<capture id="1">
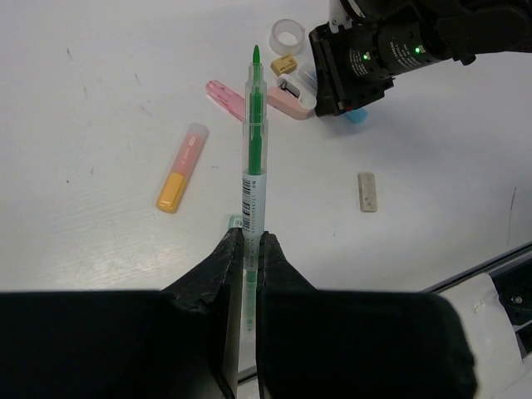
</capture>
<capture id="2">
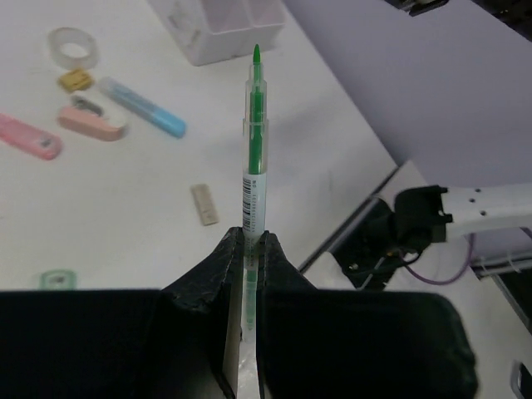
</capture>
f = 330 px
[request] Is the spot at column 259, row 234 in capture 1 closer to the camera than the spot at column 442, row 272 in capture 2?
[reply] yes
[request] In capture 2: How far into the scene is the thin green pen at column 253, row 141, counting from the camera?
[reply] about 12.0 centimetres
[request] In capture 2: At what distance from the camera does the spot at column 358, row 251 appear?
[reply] about 54.1 centimetres
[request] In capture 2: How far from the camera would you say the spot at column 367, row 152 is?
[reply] about 69.4 centimetres
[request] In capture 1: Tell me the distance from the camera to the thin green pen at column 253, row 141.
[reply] about 12.0 centimetres
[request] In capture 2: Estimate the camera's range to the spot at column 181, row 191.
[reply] about 42.1 centimetres
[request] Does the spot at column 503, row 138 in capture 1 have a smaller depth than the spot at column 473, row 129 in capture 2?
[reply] yes
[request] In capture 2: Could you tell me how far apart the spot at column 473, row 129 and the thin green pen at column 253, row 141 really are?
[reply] about 69.2 centimetres
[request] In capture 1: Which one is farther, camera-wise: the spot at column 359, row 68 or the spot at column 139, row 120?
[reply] the spot at column 139, row 120
